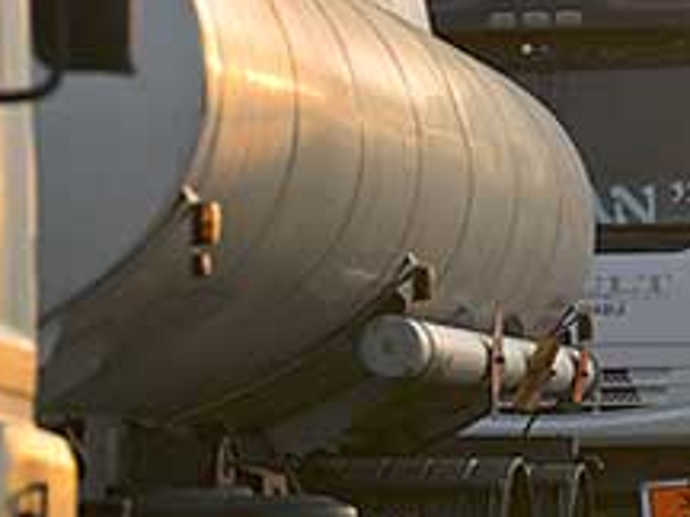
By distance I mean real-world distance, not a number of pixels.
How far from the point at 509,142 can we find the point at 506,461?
3.96 ft

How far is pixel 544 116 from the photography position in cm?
2074

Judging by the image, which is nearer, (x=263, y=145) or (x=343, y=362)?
(x=263, y=145)

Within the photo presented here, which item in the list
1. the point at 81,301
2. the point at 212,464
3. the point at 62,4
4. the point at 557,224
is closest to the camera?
the point at 62,4

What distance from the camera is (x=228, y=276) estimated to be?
571 inches

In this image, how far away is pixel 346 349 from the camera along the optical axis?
55.2 feet

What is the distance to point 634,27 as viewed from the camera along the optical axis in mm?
22818

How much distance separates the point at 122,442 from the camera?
50.6 feet

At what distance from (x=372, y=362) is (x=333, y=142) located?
1.85 meters

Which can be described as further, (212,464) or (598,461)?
(598,461)

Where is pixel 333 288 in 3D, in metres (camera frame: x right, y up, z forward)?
(-0.03, -0.09, 16.00)

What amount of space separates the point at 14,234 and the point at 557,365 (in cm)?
860

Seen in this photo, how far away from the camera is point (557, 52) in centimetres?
2279

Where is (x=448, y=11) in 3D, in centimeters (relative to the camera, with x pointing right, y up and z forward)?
(42, 99, 2224)

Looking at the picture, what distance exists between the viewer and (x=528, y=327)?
19888 millimetres

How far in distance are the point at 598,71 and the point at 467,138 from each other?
497cm

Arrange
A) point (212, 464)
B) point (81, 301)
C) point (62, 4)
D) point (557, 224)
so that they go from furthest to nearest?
point (557, 224) → point (212, 464) → point (81, 301) → point (62, 4)

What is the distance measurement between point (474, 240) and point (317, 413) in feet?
3.49

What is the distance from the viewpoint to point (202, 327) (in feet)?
48.5

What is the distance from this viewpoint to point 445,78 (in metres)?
18.1

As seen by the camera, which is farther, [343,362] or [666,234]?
[666,234]

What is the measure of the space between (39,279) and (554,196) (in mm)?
7120

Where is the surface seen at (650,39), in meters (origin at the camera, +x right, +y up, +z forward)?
(1.26, 0.91, 22.94)
